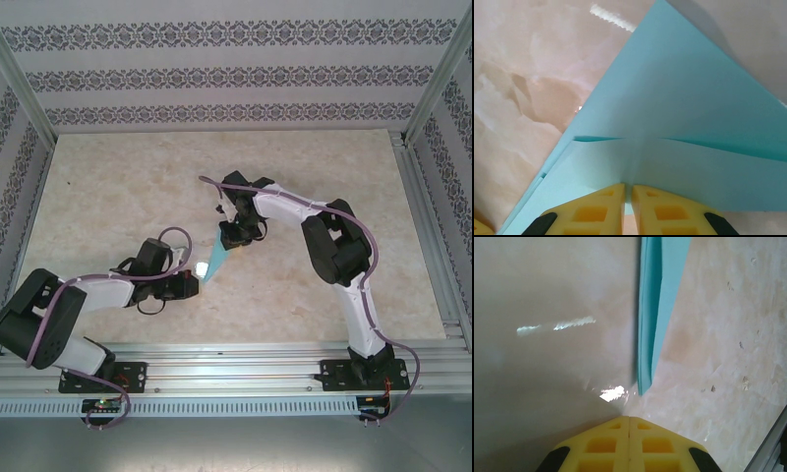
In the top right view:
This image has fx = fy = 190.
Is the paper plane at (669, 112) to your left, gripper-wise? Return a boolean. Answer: False
